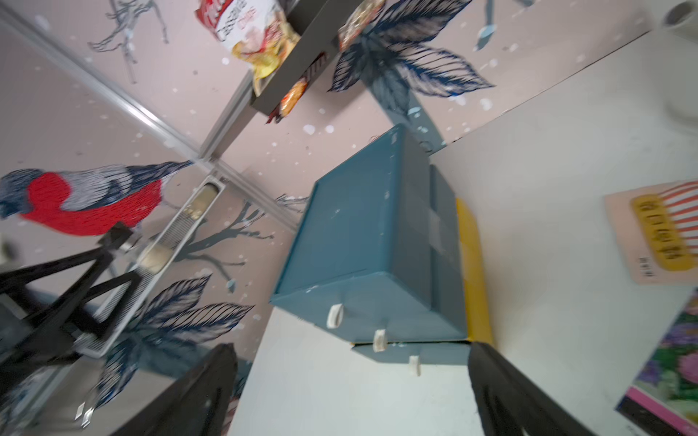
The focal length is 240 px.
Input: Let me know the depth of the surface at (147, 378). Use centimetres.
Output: It's about 57.8 cm away.
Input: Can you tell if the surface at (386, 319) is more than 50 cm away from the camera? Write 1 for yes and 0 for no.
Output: 0
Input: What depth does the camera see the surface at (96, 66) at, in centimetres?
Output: Maybe 68.1 cm.
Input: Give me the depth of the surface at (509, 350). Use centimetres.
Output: Depth: 29.6 cm.
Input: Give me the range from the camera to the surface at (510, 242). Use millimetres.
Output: That's 367 mm.
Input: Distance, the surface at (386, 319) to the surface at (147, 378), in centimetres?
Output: roughly 65.8 cm
